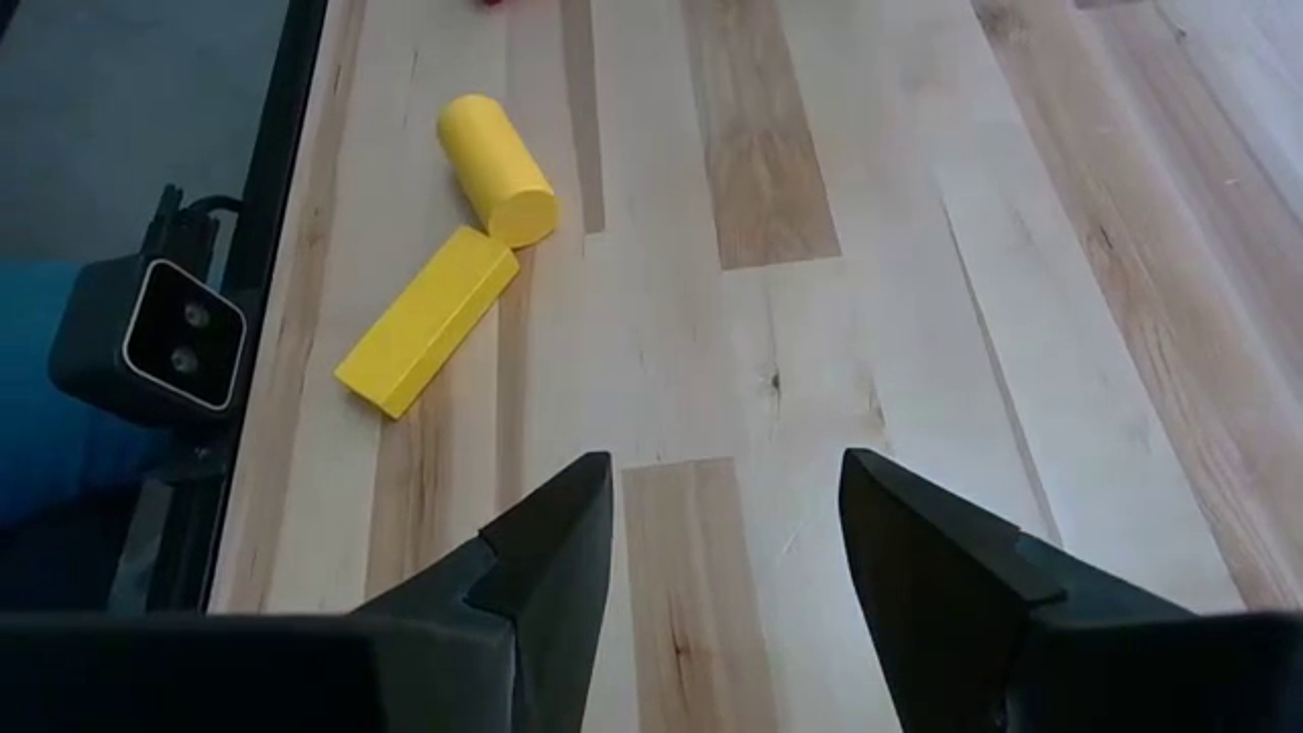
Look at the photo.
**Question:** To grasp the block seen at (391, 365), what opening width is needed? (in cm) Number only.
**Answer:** 2.8

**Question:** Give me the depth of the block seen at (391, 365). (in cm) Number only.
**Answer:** 23.2

